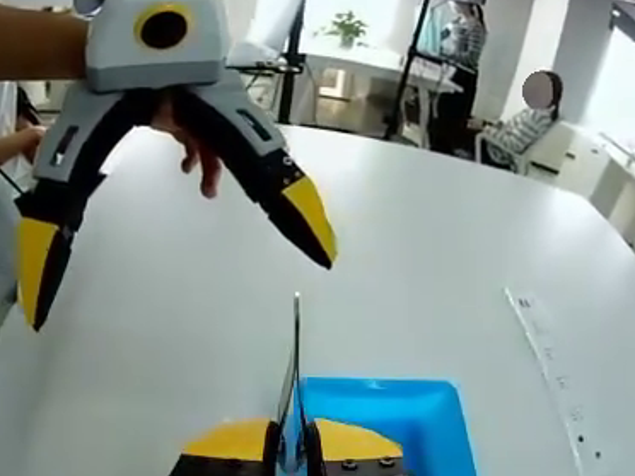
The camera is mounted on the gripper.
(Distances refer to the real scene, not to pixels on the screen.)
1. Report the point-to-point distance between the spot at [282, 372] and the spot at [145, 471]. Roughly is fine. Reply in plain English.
Going straight from the spot at [282, 372] to the spot at [145, 471] covers 5 inches.
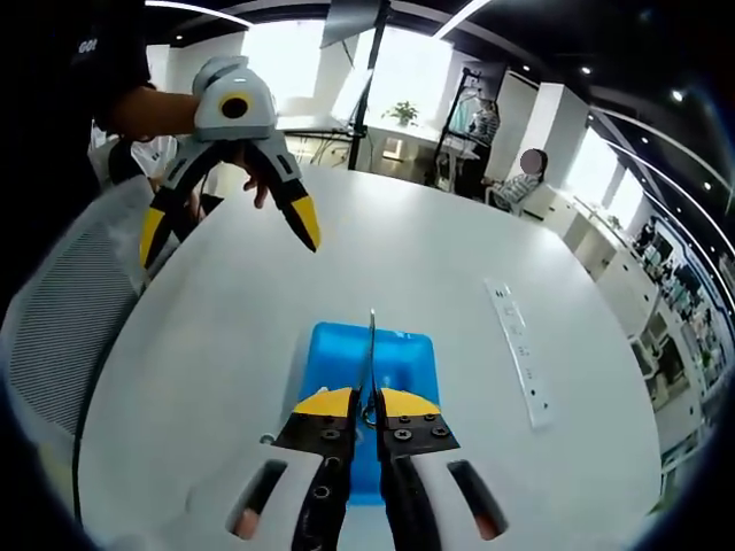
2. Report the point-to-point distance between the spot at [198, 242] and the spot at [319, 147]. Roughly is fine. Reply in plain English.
Going straight from the spot at [198, 242] to the spot at [319, 147] covers 138 inches.
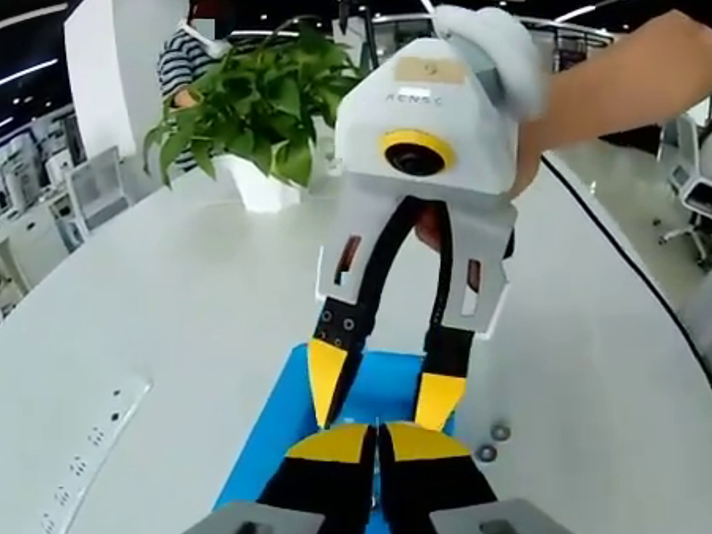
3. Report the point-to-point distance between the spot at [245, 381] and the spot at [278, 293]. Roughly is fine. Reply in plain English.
Going straight from the spot at [245, 381] to the spot at [278, 293] covers 5 inches.
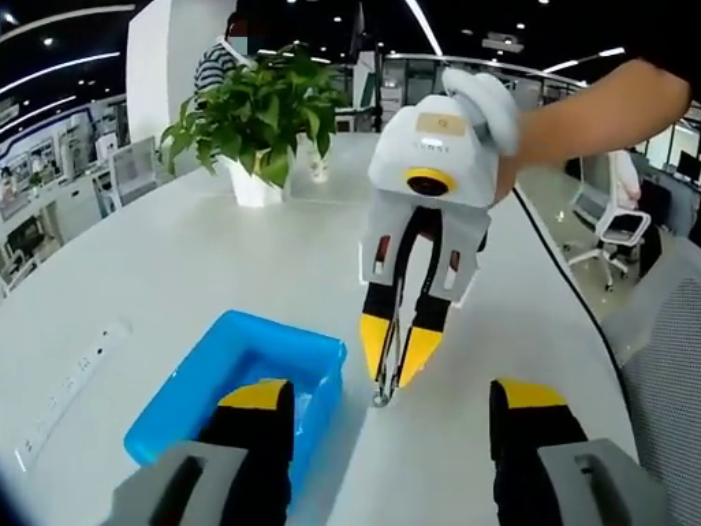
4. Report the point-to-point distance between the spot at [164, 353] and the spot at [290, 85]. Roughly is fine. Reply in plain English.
Going straight from the spot at [164, 353] to the spot at [290, 85] covers 20 inches.
